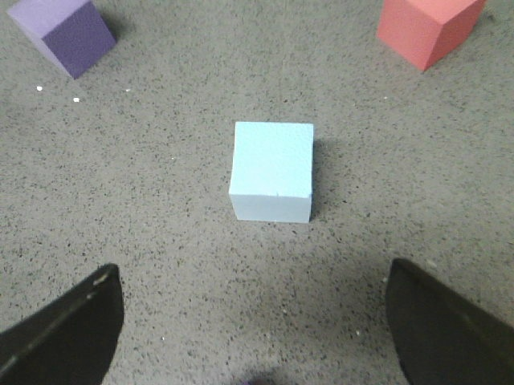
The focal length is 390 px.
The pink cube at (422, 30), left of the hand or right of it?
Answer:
right
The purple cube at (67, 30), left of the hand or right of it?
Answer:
left
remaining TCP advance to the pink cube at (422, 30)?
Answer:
roughly 269 mm
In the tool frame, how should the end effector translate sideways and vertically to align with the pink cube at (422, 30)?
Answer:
138 mm right; 74 mm up
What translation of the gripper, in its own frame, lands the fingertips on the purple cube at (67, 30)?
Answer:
179 mm left; 74 mm up; 298 mm forward
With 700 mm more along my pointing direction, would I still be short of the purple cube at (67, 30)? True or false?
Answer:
false
